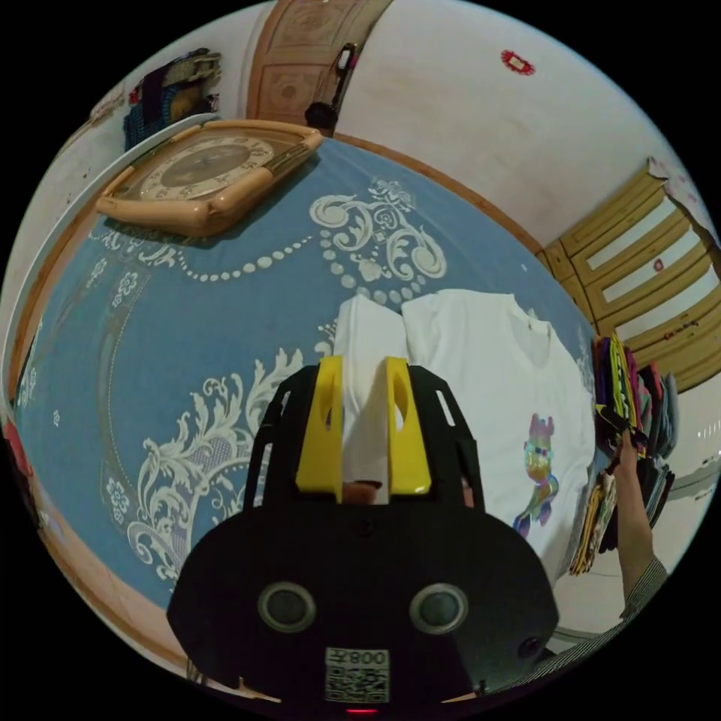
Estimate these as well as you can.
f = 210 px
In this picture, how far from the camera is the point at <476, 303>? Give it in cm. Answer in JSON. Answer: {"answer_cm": 38.9}
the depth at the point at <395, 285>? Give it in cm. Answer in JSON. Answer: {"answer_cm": 35.4}
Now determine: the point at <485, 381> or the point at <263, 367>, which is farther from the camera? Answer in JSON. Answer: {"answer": "point at <485, 381>"}
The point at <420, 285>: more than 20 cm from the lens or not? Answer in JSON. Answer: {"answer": true}
